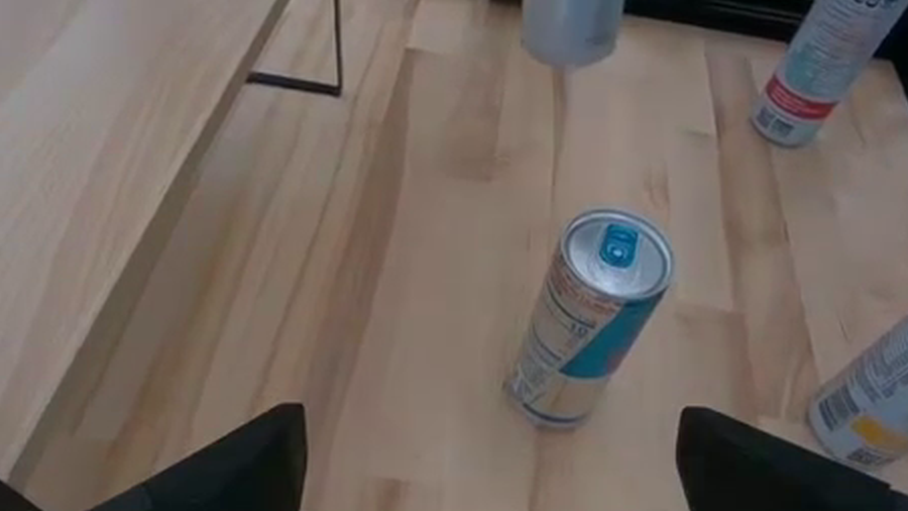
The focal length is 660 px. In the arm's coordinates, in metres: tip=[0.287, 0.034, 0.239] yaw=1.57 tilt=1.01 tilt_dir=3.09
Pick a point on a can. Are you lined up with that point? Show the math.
Can: pixel (614, 259)
Spot straight below the gripper: below the image
Offset right in the image ≈ 0.072 m
Offset up in the image ≈ 0.150 m
Image right, in the arm's axes = (cos(yaw), sin(yaw)) = (cos(1.57), sin(1.57)) = (0.001, 1.000)
Image up, in the arm's axes = (-sin(yaw), cos(yaw)) = (-1.000, 0.001)
Move = offset right × image right + offset up × image up = 0.072 × (0.001, 1.000) + 0.150 × (-1.000, 0.001) = (-0.150, 0.072) m
New position = tip + move = (0.287, 0.034) + (-0.150, 0.072) = (0.137, 0.106) m
Length of the move = √((-0.150)² + 0.072²) = 0.166 m
Lined up (within 0.02 m)? 0.166 ≥ 0.02, so no
